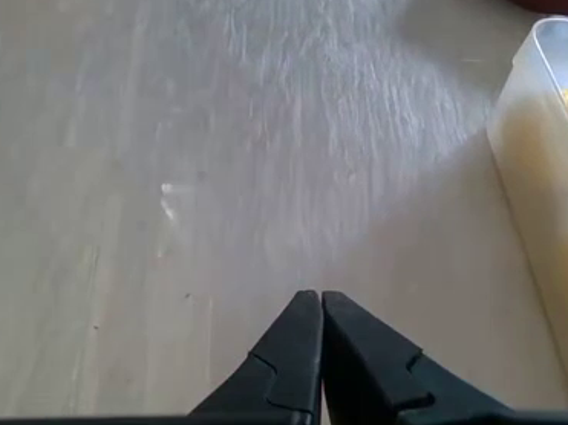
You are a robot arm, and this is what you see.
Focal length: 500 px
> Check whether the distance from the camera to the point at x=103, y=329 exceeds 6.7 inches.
Yes
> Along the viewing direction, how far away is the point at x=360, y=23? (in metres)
Approximately 0.350 metres
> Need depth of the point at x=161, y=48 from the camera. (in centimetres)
Approximately 30.8 centimetres
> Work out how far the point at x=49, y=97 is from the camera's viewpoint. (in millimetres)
Approximately 275 millimetres
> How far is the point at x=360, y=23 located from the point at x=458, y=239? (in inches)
Approximately 6.9 inches
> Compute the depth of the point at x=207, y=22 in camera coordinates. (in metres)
Approximately 0.328 metres
